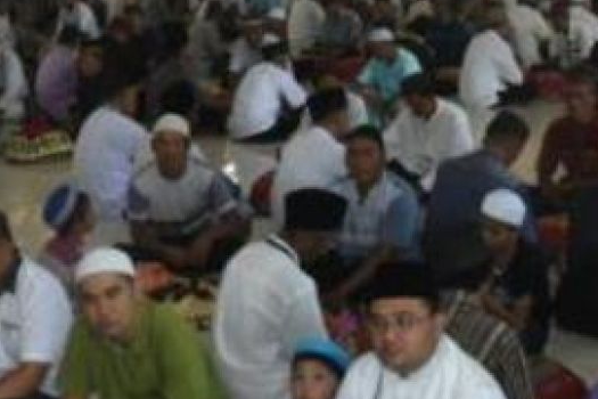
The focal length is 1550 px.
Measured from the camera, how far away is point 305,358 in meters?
4.78

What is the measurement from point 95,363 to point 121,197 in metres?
4.03

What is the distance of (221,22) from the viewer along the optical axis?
51.2 feet

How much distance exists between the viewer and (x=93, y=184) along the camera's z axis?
9.36 m

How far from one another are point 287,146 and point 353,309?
1.62 meters

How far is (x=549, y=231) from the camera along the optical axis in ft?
26.4

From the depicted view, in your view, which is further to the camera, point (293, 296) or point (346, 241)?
point (346, 241)

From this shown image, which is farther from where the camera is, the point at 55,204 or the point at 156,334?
the point at 55,204

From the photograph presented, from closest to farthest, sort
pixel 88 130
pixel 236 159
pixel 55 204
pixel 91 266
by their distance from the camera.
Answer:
pixel 91 266 → pixel 55 204 → pixel 88 130 → pixel 236 159

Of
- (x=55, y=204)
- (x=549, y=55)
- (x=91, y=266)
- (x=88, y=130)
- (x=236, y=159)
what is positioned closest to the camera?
(x=91, y=266)

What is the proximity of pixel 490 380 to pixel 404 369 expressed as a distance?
245 millimetres

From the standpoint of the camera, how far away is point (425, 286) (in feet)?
14.2

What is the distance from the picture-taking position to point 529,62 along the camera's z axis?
14.4m

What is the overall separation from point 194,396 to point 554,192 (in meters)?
3.79

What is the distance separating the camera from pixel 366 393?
14.7ft

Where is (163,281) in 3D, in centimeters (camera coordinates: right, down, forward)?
(-65, 39, 751)

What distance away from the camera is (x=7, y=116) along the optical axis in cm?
1288

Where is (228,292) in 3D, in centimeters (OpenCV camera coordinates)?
(-27, 36, 605)

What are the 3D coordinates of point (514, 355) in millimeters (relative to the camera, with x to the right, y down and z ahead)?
(719, 519, 5220)

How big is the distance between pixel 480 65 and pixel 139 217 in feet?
16.5

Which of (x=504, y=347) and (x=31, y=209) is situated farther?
(x=31, y=209)

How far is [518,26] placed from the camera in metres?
14.6

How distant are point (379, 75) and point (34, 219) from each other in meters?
2.78
